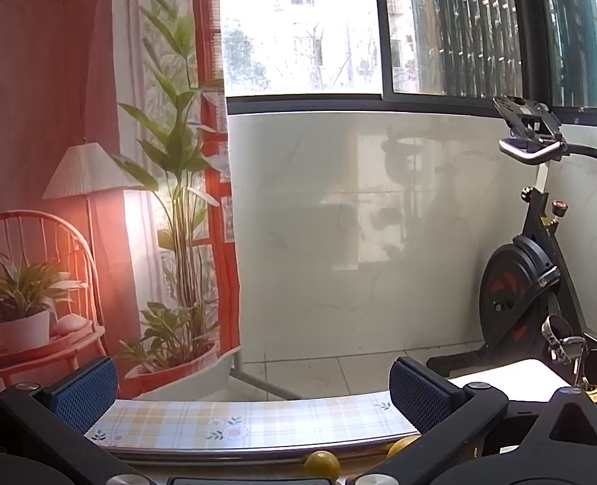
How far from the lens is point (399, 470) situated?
0.213ft

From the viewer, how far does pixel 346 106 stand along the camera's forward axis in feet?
5.070

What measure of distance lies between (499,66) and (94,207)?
5.902 feet

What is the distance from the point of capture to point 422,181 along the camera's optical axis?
1599 mm

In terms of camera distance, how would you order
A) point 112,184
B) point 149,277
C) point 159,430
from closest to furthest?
point 159,430
point 112,184
point 149,277

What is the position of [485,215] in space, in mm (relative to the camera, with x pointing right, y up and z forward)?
(785, 116, 1649)

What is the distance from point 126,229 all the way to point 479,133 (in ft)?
4.426

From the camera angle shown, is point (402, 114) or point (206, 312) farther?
point (402, 114)

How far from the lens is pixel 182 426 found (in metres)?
0.603

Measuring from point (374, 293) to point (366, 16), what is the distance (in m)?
1.134

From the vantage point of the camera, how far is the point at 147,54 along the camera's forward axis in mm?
1006

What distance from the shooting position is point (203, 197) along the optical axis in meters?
1.240

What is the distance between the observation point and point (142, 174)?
1.061 meters

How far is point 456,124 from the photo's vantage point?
60.90 inches

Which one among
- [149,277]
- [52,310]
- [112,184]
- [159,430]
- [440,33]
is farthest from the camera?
[440,33]

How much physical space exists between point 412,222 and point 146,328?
3.497ft

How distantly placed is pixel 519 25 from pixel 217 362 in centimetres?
196.8

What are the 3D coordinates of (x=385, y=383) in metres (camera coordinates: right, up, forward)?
(0.344, -0.540, 1.560)

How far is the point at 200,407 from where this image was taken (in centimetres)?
66.1

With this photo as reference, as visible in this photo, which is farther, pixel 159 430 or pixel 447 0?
pixel 447 0

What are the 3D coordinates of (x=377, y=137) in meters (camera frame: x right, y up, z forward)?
(0.298, 0.390, 1.537)

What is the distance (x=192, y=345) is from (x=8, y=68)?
0.952 meters

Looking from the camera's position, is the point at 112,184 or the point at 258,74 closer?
the point at 112,184
